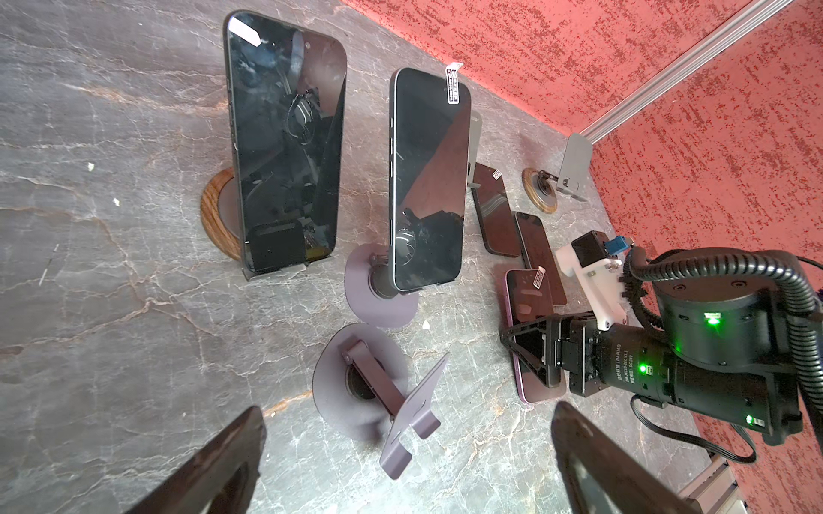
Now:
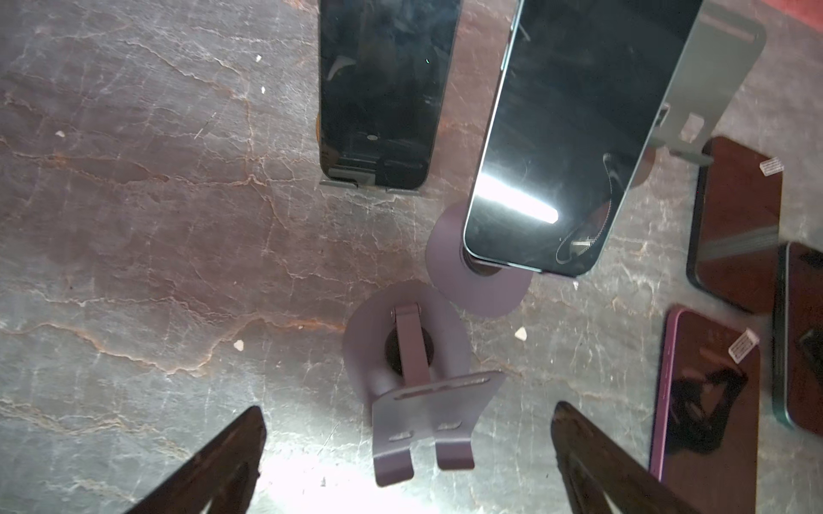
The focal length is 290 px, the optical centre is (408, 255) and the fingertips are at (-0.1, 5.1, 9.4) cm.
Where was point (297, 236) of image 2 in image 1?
[231, 337]
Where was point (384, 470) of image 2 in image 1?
[393, 467]
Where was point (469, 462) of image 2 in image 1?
[436, 423]
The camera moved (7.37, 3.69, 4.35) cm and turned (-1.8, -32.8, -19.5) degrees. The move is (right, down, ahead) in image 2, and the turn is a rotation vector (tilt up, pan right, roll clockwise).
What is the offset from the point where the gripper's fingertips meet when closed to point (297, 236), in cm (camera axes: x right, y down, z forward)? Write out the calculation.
Same point in image 1: (231, 337)
Lens distortion: small
Without the rotation = (231, 337) rotated by (1.8, 32.8, 19.5) degrees = (401, 287)
Shift in x = 401 - 297 = 104 px
Pixels from centre = 401 - 408 = -7 px
Depth = (focal length · move right - pixels from centre · move ahead) / shift = (290 · 7.37 - (-7) · 4.35) / 104 = (2137.3 - (-30.45)) / 104 = 2167.75 / 104 = 20.8 cm
Right of the camera = (x - centre x) · depth / focal length = (297 - 408) · 20.8 / 290 = -8.0 cm
Down from the camera = (y - centre y) · depth / focal length = (236 - 255) · 20.8 / 290 = -1.4 cm
From the fingertips = (right, down, depth) - fingertips = (-8.0, -1.4, 20.8) - (-0.1, 5.1, 9.4) = (-7.9, -6.5, 11.4) cm
Between the fingers? no
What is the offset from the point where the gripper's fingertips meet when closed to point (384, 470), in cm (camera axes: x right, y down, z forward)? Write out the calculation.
Same point in image 1: (393, 467)
Lens distortion: small
Without the rotation = (393, 467) rotated by (1.8, 32.8, 19.5) degrees = (490, 478)
Shift in x = 490 - 384 = 106 px
Pixels from centre = 490 - 408 = 82 px
Depth = (focal length · move right - pixels from centre · move ahead) / shift = (290 · 7.37 - 82 · 4.35) / 106 = (2137.3 - 356.7) / 106 = 1780.6 / 106 = 16.8 cm
Right of the camera ≈ -1.4 cm
Down from the camera ≈ 11.7 cm
From the fingertips = (right, down, depth) - fingertips = (-1.4, 11.7, 16.8) - (-0.1, 5.1, 9.4) = (-1.3, 6.6, 7.4) cm
Between the fingers? no
